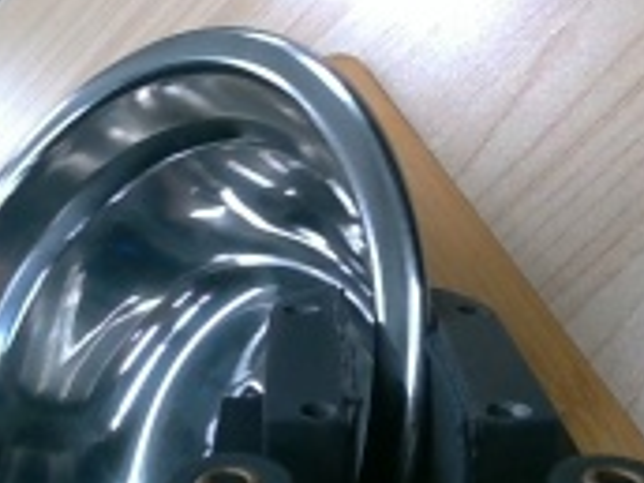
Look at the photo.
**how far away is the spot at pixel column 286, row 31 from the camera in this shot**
Looks like 223 mm.

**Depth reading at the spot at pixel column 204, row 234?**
I'd say 178 mm.

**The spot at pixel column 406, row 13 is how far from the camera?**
198 mm.

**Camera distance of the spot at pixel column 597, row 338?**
Maybe 135 mm.

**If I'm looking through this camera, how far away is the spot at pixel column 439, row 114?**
About 178 mm from the camera.

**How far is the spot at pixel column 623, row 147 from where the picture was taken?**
I'd say 148 mm.

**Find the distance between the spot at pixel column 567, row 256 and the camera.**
Close to 145 mm.

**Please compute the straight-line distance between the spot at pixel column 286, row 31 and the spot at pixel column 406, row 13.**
Best guess: 39 mm.

